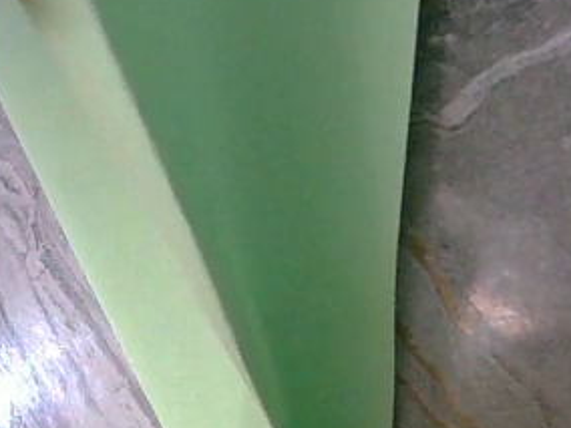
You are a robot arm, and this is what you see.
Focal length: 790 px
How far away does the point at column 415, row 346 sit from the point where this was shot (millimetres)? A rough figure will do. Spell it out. seventy-eight millimetres
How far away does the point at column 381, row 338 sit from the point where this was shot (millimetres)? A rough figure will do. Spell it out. eighty millimetres
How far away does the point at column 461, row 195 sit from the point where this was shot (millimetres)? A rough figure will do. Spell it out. seventy-one millimetres
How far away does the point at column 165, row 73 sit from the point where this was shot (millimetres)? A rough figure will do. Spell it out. eighty-seven millimetres
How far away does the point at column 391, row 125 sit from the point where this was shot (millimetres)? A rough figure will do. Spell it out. seventy-four millimetres
